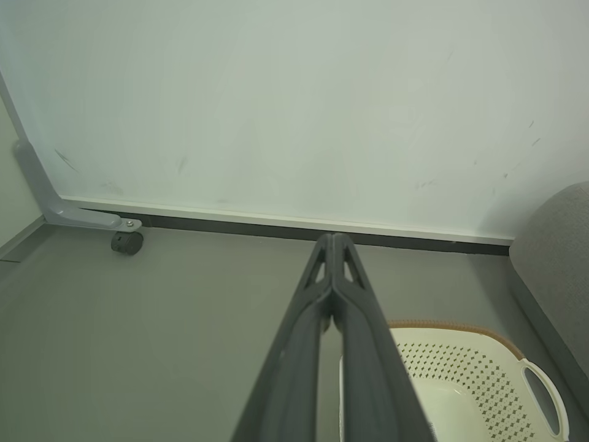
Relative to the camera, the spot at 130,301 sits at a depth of 61 cm.
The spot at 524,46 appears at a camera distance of 50 cm.
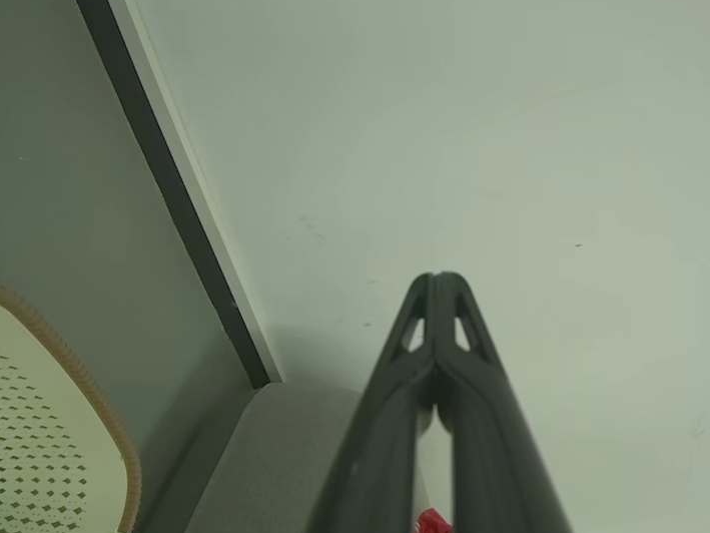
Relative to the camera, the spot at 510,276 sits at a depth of 47 cm.
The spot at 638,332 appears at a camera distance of 45 cm.
